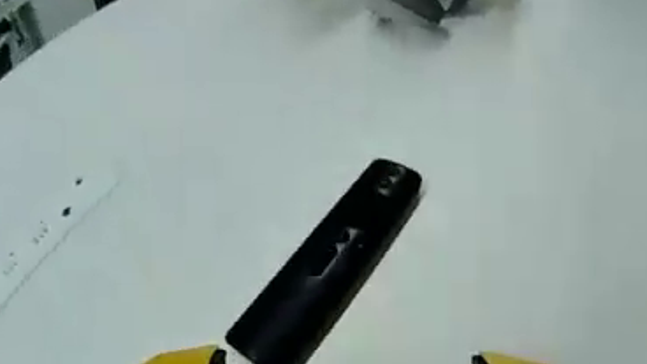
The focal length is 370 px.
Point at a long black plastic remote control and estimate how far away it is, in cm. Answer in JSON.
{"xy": [287, 322], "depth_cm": 18.3}
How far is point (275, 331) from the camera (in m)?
0.179
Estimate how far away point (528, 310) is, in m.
0.190
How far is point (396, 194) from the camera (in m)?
0.237
